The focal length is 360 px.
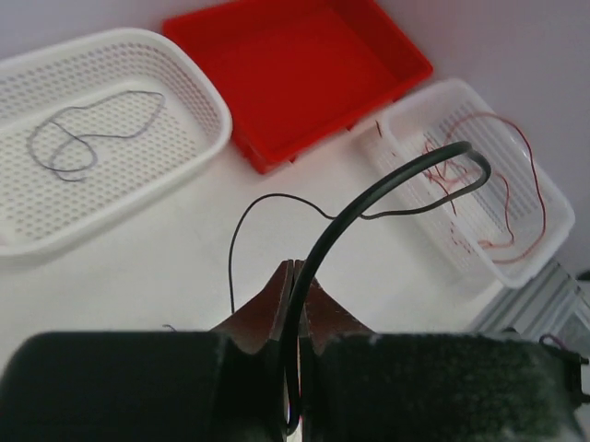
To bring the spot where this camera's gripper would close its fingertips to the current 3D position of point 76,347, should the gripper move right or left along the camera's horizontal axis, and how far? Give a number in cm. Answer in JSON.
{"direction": "left", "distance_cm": 1.9}

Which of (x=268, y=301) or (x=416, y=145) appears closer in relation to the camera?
(x=268, y=301)

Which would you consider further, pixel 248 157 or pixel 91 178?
pixel 248 157

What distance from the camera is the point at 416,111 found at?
2.178ft

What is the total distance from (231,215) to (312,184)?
15.2cm

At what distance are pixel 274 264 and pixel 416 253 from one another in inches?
10.16

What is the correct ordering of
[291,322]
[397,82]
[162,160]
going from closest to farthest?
[291,322], [162,160], [397,82]

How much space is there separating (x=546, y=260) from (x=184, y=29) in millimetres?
700

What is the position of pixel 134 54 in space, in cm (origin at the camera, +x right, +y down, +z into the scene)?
(-24.8, -26.2, 54.5)

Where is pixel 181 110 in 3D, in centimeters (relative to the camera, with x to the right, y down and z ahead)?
(-18.9, -18.9, 58.7)

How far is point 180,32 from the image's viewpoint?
0.588 meters

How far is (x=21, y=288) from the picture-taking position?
44.0cm

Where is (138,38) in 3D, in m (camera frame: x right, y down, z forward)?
(-0.235, -0.280, 0.531)

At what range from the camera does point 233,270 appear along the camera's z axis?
0.529 meters

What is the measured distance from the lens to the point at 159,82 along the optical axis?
0.582 metres

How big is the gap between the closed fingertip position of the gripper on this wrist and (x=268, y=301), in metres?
0.052

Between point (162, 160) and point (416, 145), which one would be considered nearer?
point (162, 160)

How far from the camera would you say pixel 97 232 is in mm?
491

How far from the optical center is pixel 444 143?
753 mm

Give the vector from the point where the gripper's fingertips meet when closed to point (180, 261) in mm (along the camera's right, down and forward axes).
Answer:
(-163, 32, 360)

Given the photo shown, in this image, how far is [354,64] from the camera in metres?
0.757

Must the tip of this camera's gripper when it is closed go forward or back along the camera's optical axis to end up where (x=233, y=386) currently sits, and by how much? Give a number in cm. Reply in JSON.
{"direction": "back", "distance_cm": 11.1}

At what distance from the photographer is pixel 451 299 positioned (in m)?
0.622

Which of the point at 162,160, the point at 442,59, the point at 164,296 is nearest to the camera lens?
the point at 164,296

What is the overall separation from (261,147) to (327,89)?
263 mm

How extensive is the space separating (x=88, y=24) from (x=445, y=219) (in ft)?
1.987

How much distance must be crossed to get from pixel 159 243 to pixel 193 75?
255 mm
